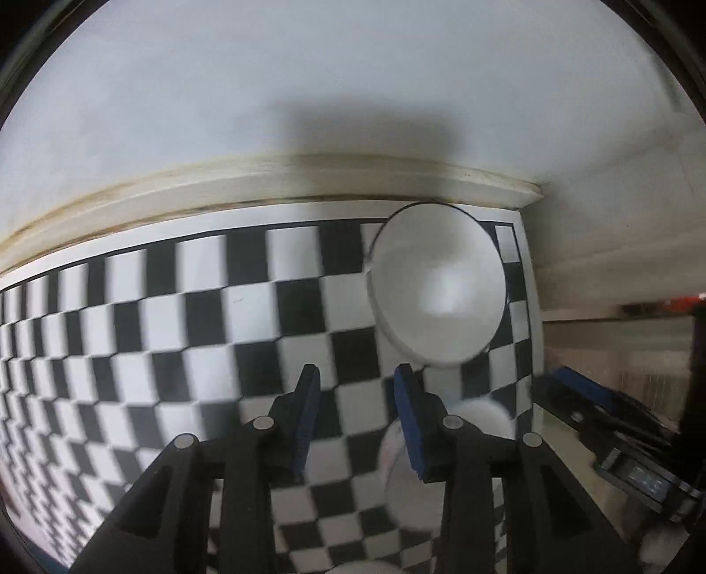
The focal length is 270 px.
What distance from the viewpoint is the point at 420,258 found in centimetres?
23.1

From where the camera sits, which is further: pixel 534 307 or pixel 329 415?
pixel 534 307

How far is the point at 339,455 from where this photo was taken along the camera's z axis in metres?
0.208

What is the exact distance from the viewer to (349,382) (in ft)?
0.707

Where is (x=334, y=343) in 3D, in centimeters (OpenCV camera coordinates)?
(-1.8, 3.4, 21.4)

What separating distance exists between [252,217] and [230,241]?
27mm

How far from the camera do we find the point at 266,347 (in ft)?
0.655

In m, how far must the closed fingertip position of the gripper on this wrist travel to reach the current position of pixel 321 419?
0.103

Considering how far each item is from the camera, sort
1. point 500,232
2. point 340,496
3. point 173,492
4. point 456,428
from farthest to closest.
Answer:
point 500,232 → point 340,496 → point 456,428 → point 173,492

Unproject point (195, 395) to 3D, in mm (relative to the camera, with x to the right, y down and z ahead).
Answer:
(-129, 76, 180)

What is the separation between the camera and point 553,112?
0.444ft

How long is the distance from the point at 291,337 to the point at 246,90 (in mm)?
177

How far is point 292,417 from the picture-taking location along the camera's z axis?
8.2 cm

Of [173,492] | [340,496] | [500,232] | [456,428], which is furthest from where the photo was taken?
[500,232]

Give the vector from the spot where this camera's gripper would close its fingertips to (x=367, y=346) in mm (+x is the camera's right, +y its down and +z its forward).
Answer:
(9, 3, 91)

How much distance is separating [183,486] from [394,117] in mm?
225

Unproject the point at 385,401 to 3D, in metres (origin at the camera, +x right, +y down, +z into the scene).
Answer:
(0.024, 0.087, 0.222)

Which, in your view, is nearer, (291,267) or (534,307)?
(291,267)

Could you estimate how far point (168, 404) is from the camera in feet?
0.565

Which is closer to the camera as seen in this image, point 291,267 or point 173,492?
point 173,492

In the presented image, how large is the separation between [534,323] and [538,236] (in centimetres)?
13.3

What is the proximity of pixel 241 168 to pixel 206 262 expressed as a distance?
3.09 inches

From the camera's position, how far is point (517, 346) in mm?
269

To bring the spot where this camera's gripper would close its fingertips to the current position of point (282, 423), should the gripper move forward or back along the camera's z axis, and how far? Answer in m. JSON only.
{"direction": "back", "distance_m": 0.053}

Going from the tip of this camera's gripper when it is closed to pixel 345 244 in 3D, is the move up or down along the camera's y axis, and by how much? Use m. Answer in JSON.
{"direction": "up", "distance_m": 0.080}

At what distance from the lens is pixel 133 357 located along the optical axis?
6.53 inches

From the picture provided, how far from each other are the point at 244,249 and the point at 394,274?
0.124 metres
